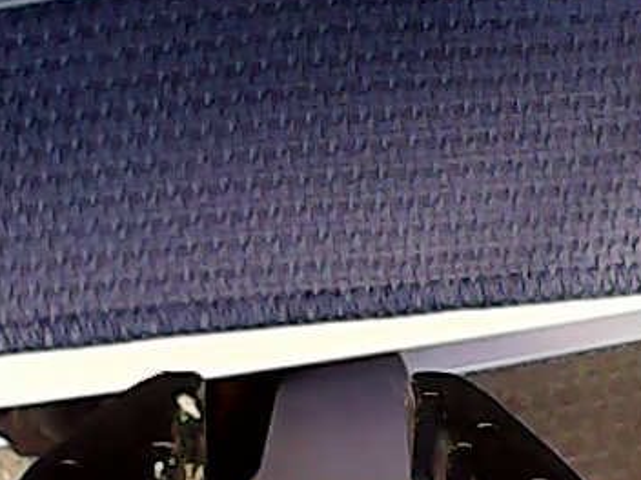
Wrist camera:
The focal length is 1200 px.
camera depth of the point at column 618, row 233:
30.5 centimetres
the point at column 392, row 102 distance to camera:
29.7 centimetres
the point at column 259, row 302 z-depth:
30.5 centimetres
